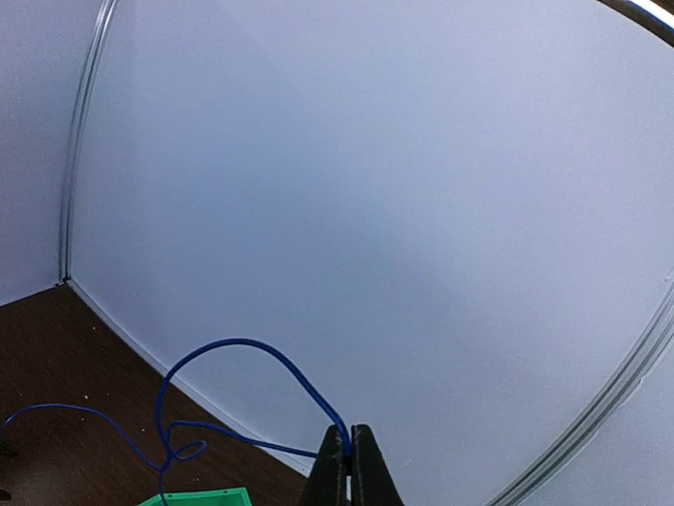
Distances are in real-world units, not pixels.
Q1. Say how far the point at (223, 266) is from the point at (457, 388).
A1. 17.3 in

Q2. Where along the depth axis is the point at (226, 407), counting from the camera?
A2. 27.1 in

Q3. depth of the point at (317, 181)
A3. 20.1 in

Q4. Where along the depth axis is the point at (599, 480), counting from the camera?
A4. 13.1 in

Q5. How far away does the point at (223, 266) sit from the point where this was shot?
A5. 23.9 in

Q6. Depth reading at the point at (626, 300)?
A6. 15.3 in

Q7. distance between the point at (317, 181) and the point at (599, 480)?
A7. 23.7 in

